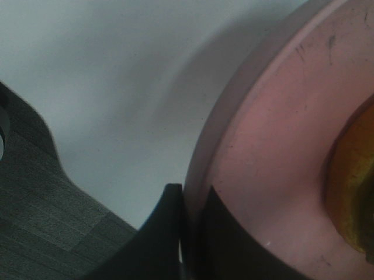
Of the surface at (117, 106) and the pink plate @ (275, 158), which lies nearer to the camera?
The pink plate @ (275, 158).
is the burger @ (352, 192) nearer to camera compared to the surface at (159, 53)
Yes.
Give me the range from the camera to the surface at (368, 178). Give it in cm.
12.3 cm.
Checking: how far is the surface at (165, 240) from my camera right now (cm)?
7.7 cm.
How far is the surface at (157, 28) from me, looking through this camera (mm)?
196 mm.
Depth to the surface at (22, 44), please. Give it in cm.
16.7 cm.
